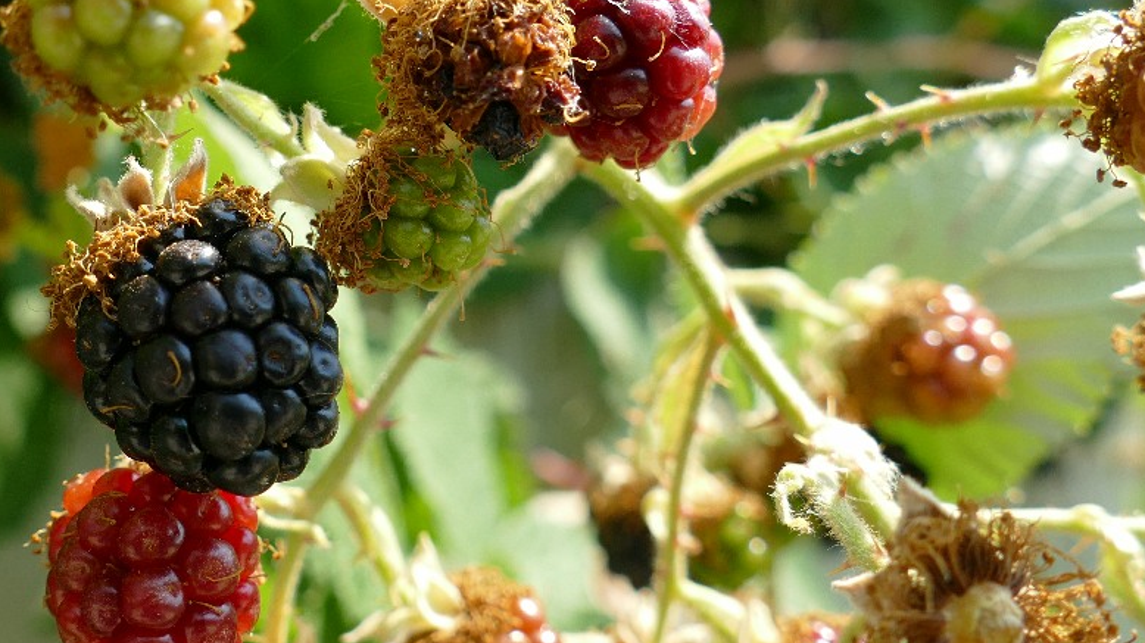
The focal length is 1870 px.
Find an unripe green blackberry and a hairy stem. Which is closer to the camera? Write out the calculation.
Unripe green blackberry: at (125, 11), depth ≈ 10.8 cm
Hairy stem: at (864, 133), depth ≈ 13.5 cm
Comparison: 10.8 < 13.5
Answer: unripe green blackberry
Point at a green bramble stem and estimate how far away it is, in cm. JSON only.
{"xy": [399, 365], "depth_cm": 13.5}
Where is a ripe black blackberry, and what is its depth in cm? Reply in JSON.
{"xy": [215, 349], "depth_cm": 11.4}
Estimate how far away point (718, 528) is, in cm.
17.4
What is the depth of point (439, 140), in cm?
11.9
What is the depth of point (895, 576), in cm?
12.6
